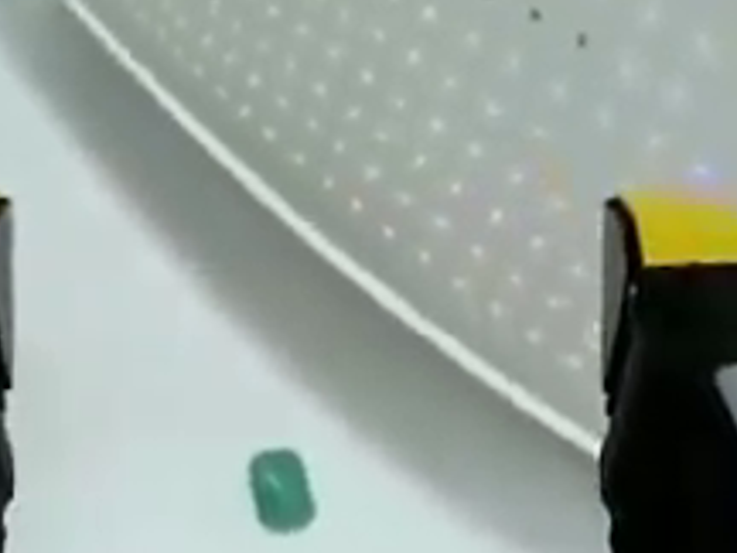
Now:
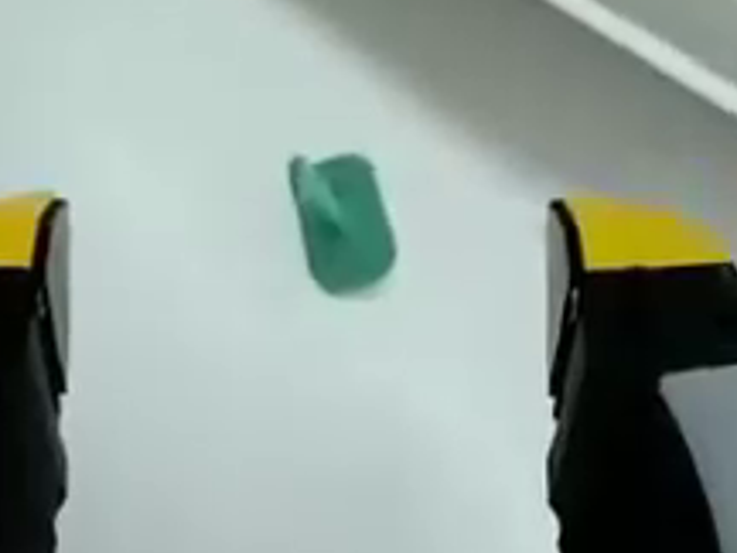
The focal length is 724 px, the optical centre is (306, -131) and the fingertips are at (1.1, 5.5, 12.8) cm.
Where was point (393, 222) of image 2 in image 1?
[314, 494]
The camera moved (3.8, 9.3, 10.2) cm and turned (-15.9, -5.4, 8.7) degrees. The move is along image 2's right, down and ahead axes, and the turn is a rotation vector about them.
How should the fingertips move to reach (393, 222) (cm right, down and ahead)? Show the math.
In image 1: (314, 494)
Lens distortion: too large to triangulate
Depth ≈ 19.3 cm
Right of the camera ≈ 2.5 cm
Down from the camera ≈ 10.3 cm
Offset = (right, down, depth) - fingertips = (2.5, 10.3, 19.3) - (1.1, 5.5, 12.8) = (1.4, 4.8, 6.5) cm
Would closing now pinch that exact spot? no
